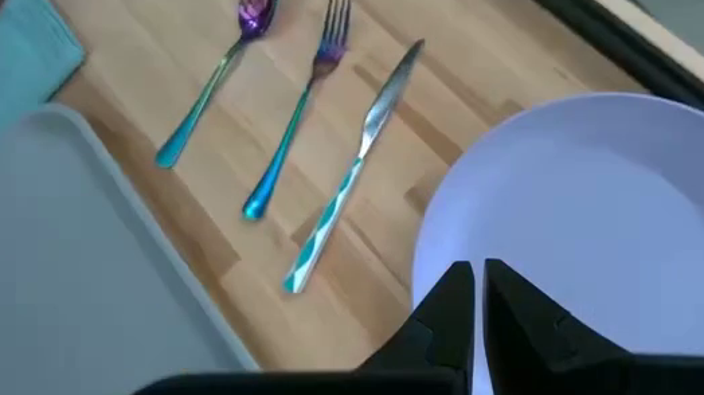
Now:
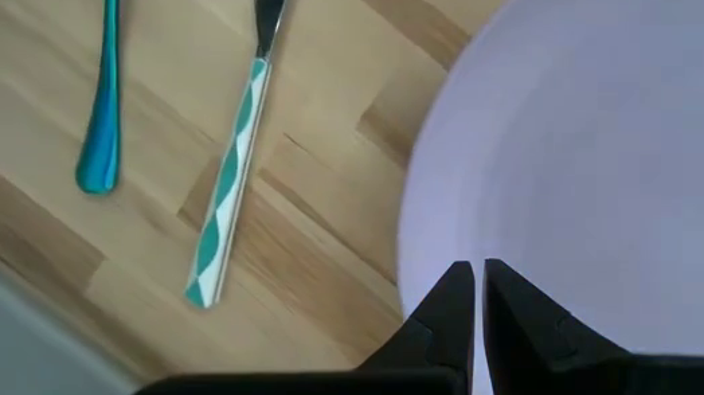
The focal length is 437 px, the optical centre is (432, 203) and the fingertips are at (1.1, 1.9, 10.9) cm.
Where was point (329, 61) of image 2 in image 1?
[395, 161]
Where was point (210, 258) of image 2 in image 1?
[305, 260]
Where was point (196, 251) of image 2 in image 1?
[297, 257]
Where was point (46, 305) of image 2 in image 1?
[200, 281]
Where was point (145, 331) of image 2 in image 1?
[248, 310]
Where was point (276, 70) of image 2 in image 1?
[366, 163]
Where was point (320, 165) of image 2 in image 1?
[379, 216]
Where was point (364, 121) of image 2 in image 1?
[407, 194]
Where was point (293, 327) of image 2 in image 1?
[341, 316]
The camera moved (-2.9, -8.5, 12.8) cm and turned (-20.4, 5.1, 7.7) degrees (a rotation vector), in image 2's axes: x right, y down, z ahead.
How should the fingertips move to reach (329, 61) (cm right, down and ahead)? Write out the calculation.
In image 1: (395, 161)
Lens distortion: small
With the camera's turn undone = (395, 161) rotated by (20.4, -5.1, -7.7) degrees = (332, -1)
Parallax in y = -1 - 61 = -62 px
Pixels from centre = -1 - 203 = -204 px
Depth = (focal length * move down - pixels from centre * move ahead) / parallax = (437 * (-8.5) - (-204) * 12.8) / (-62) = (-3714.5 - (-2611.2)) / (-62) = -1103.3 / (-62) = 17.8 cm
Right of the camera = (x - centre x) * depth / focal length = (329 - 432) * 17.8 / 437 = -4.2 cm
Down from the camera = (y - centre y) * depth / focal length = (61 - 203) * 17.8 / 437 = -5.8 cm
Offset = (right, down, depth) - fingertips = (-4.2, -5.8, 17.8) - (1.1, 1.9, 10.9) = (-5.3, -7.7, 6.9) cm
Would the fingertips close on that exact spot? no
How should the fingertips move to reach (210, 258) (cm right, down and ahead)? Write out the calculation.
In image 1: (305, 260)
Lens distortion: small
With the camera's turn undone = (305, 260) rotated by (20.4, -5.1, -7.7) degrees = (258, 122)
Parallax in y = 122 - 258 = -136 px
Pixels from centre = 122 - 203 = -81 px
Depth = (focal length * move down - pixels from centre * move ahead) / parallax = (437 * (-8.5) - (-81) * 12.8) / (-136) = (-3714.5 - (-1036.8)) / (-136) = -2677.7 / (-136) = 19.7 cm
Right of the camera = (x - centre x) * depth / focal length = (210 - 432) * 19.7 / 437 = -10.0 cm
Down from the camera = (y - centre y) * depth / focal length = (258 - 203) * 19.7 / 437 = 2.5 cm
Offset = (right, down, depth) - fingertips = (-10.0, 2.5, 19.7) - (1.1, 1.9, 10.9) = (-11.1, 0.6, 8.8) cm
Would the fingertips close on that exact spot? no
